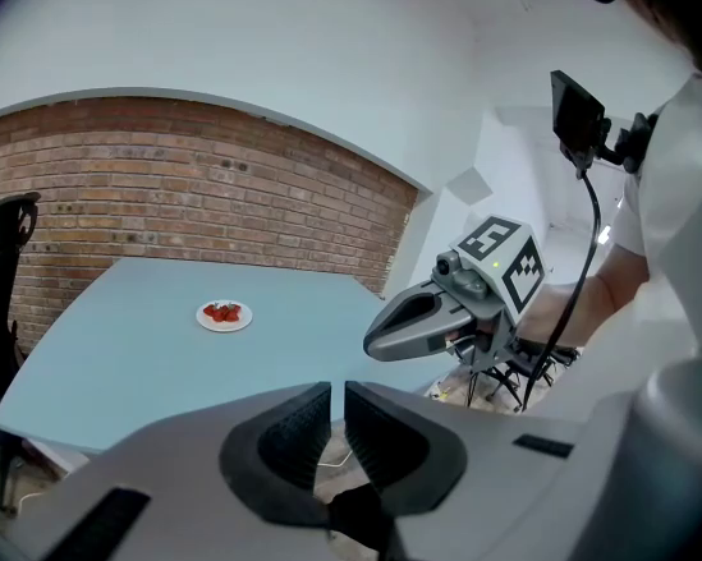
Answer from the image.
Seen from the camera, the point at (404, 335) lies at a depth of 0.171 m.
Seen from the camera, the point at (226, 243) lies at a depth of 0.771 m.
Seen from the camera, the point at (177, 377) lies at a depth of 0.255 m.
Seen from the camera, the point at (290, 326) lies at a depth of 0.532 m.
